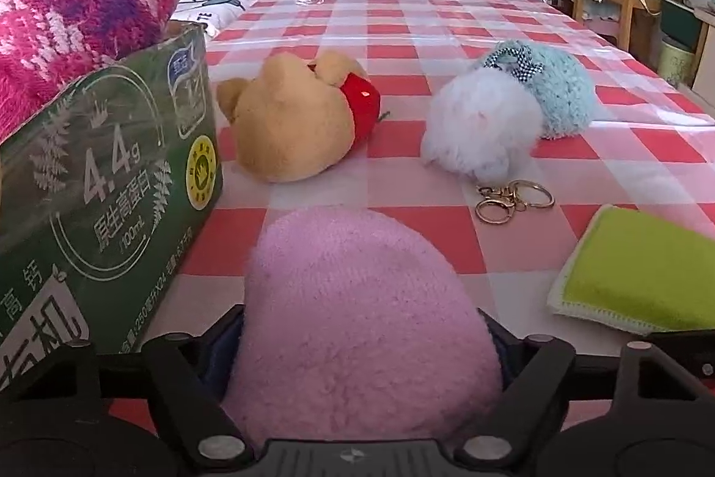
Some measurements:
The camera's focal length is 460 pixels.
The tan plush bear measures 8.5 cm across.
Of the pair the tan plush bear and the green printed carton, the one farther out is the tan plush bear.
